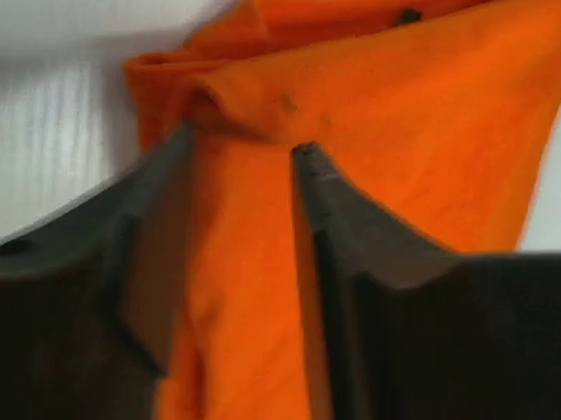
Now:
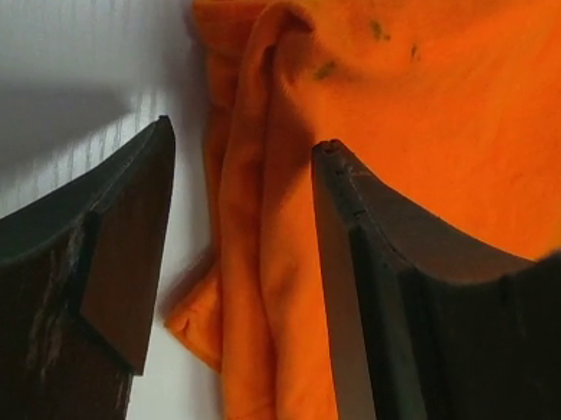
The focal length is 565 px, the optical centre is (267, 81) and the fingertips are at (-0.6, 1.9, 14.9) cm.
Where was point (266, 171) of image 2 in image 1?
[186, 214]
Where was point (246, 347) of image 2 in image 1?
[177, 369]
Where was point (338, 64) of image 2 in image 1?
[248, 133]
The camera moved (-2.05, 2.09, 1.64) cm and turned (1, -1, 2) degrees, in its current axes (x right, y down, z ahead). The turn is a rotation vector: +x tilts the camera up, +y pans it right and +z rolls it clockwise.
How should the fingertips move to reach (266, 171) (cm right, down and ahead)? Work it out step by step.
In image 1: (186, 214)
Lens distortion: small
With the camera's turn undone = (186, 214) rotated by (-1, 1, -2) degrees = (201, 227)
Parallax in x = 201 − 266 = -65 px
Pixels from centre = 201 − 267 = -66 px
Depth = (focal length × move right − pixels from centre × move ahead) / parallax = (565 × (-2.05) − (-66) × 1.64) / (-65) = (-1158.25 − (-108.24)) / (-65) = -1050.01 / (-65) = 16.2 cm
Right of the camera = (x − centre x) × depth / focal length = (266 − 267) × 16.2 / 565 = 0.0 cm
Down from the camera = (y − centre y) × depth / focal length = (171 − 81) × 16.2 / 565 = 2.6 cm
Offset = (right, down, depth) − fingertips = (0.0, 2.6, 16.2) − (-0.6, 1.9, 14.9) = (0.6, 0.7, 1.3) cm
If I closed now, would that point be between the fingertips? maybe
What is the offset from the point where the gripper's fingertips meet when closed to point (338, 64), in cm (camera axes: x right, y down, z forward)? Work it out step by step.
In image 1: (248, 133)
Lens distortion: small
With the camera's turn undone = (248, 133) rotated by (-1, 1, -2) degrees = (260, 143)
Parallax in y = 143 − 64 = 79 px
Pixels from centre = 143 − 81 = 62 px
Depth = (focal length × move down − pixels from centre × move ahead) / parallax = (565 × 2.09 − 62 × 1.64) / 79 = (1180.85 − 101.68) / 79 = 1079.17 / 79 = 13.7 cm
Right of the camera = (x − centre x) × depth / focal length = (338 − 267) × 13.7 / 565 = 1.7 cm
Down from the camera = (y − centre y) × depth / focal length = (64 − 81) × 13.7 / 565 = -0.4 cm
Offset = (right, down, depth) − fingertips = (1.7, -0.4, 13.7) − (-0.6, 1.9, 14.9) = (2.3, -2.3, -1.2) cm
If I closed now, would that point be between the fingertips? no
